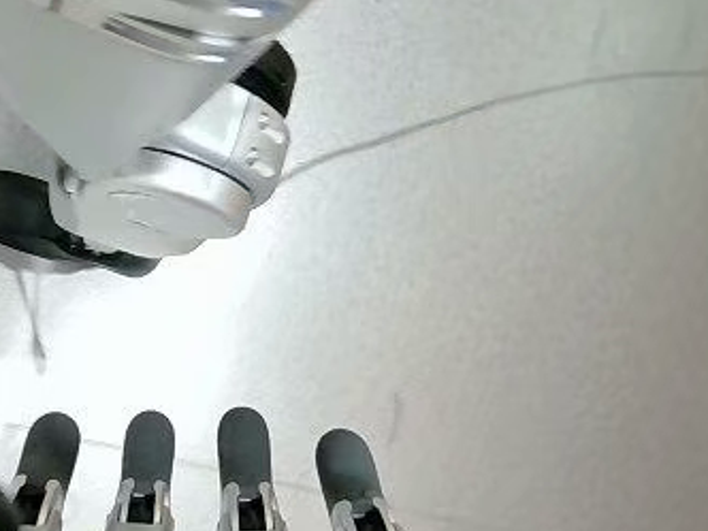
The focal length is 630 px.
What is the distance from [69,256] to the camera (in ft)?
1.68

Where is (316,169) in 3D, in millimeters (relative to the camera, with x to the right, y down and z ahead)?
(-36, -89, 620)

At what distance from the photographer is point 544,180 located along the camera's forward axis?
0.72 metres

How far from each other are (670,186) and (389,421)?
0.38 meters

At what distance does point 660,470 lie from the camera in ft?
2.51

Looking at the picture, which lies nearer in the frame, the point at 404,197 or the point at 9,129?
the point at 9,129

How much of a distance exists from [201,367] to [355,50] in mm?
325

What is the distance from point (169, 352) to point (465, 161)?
34.2 centimetres

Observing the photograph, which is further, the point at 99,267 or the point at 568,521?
the point at 568,521

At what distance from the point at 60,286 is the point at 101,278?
37 mm

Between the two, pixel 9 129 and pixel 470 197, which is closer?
pixel 9 129

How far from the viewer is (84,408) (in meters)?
0.52

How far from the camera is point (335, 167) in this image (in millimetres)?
628

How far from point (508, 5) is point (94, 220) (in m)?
0.53

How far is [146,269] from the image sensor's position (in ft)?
1.80

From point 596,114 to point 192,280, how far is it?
1.430ft

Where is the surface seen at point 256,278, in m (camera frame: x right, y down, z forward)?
(-0.088, 0.010, 0.594)

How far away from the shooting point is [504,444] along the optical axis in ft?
2.28

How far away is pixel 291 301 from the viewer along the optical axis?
0.61 meters

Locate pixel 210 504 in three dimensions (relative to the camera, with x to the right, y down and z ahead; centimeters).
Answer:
(-12.8, 22.2, 56.6)

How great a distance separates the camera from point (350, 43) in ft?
2.08
